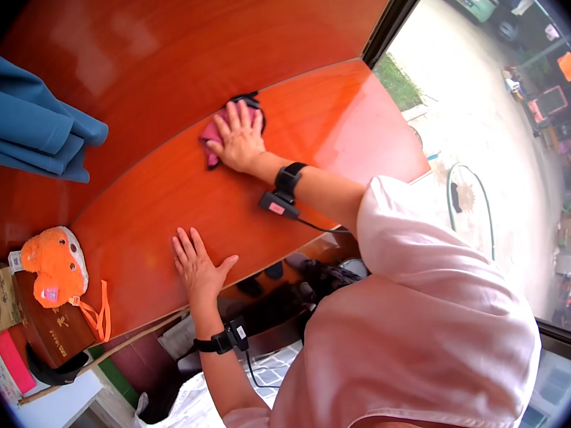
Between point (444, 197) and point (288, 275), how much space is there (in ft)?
4.891

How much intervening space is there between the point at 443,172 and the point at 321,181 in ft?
6.243

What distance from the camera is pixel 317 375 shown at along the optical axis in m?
0.220

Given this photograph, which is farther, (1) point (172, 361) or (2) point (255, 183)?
(1) point (172, 361)

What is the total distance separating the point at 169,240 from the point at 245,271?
18.1 cm

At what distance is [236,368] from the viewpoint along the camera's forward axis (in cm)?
28.2

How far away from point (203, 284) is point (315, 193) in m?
0.239

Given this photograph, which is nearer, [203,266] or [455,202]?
[203,266]

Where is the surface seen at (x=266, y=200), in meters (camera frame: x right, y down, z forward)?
(-0.032, -0.022, 0.371)

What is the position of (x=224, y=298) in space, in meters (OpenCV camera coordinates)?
(-0.370, 0.505, 1.221)

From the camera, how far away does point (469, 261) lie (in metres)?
0.142

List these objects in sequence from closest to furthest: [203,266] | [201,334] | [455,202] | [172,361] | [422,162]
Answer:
[201,334], [203,266], [422,162], [172,361], [455,202]

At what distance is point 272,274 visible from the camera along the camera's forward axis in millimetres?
1266

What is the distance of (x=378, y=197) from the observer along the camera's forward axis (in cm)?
25.6

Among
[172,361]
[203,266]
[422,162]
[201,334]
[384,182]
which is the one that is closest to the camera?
[384,182]

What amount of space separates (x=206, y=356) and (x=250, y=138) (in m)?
0.401

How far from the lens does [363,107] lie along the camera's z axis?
1.507ft

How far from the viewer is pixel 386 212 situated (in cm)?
24.2

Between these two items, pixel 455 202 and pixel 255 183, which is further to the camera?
pixel 455 202

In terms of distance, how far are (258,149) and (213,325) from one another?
321 mm

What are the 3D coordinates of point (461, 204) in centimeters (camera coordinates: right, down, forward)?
(166.3, -9.3, 158.2)

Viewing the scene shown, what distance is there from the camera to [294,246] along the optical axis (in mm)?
495

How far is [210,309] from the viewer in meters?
0.324
